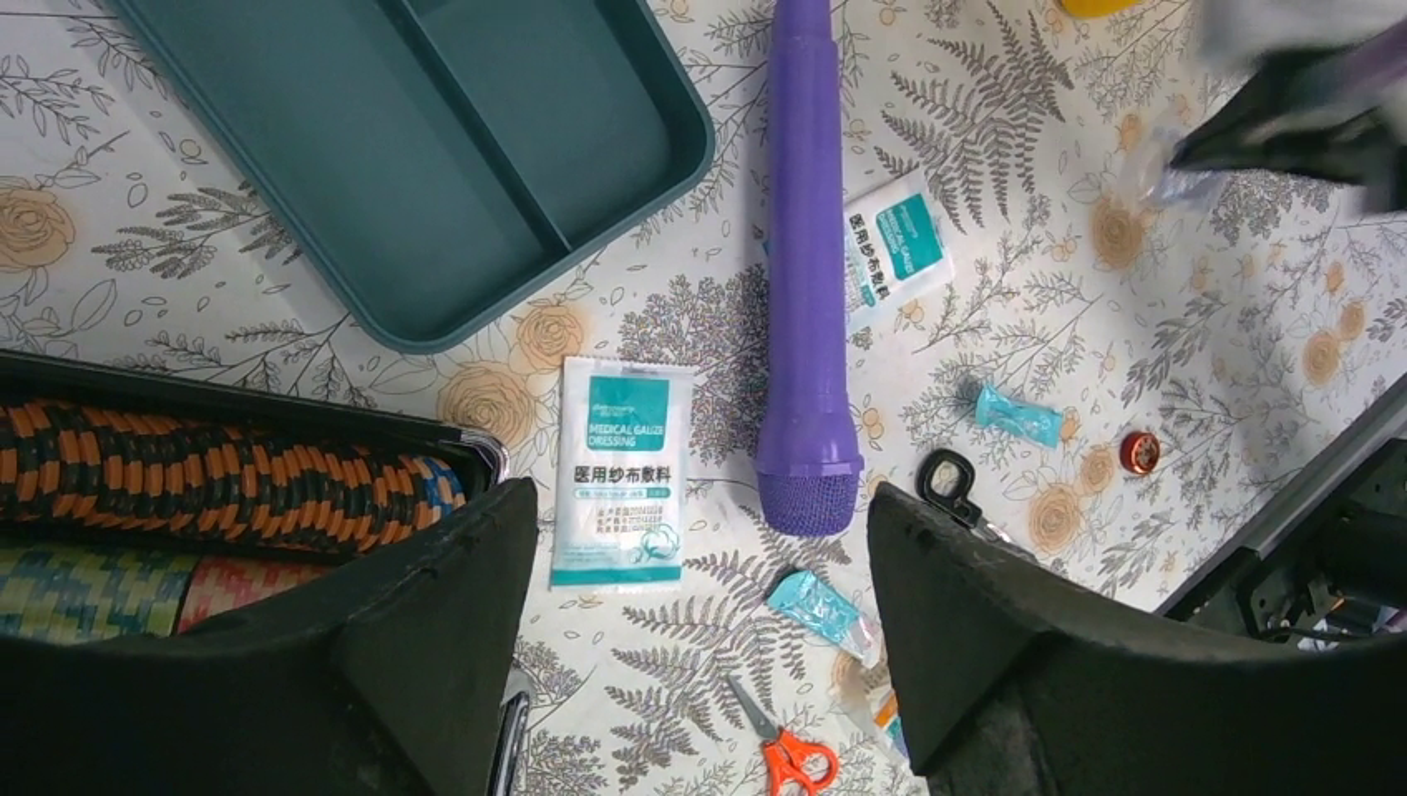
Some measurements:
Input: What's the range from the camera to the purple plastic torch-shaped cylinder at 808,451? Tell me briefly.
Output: Looks like 303 millimetres.
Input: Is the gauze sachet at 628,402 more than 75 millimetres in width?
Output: nope
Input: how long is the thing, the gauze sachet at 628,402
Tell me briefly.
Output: I'd guess 101 millimetres.
